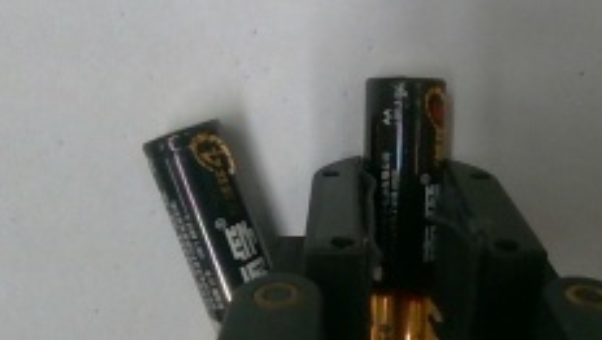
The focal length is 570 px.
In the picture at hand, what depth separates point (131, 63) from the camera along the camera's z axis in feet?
0.355

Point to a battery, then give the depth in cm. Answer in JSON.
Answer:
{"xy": [408, 180], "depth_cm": 8.4}

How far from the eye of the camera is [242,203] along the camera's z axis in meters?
0.102

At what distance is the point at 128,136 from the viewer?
110mm

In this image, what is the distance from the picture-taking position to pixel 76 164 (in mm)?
112

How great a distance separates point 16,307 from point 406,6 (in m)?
0.097

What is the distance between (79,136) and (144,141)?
0.040 feet

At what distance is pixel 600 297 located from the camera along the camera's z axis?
6.6 cm

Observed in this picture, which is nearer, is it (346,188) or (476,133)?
(346,188)

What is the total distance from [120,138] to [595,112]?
9.2 cm

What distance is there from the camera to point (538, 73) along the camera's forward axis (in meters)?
0.105

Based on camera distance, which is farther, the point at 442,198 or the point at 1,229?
the point at 1,229

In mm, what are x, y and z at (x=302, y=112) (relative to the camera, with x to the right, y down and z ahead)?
(0, -11, 108)

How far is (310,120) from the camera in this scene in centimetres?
10.8

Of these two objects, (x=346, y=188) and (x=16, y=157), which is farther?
(x=16, y=157)

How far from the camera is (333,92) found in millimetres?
107

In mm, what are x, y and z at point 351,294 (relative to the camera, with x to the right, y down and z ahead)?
(6, 15, 69)
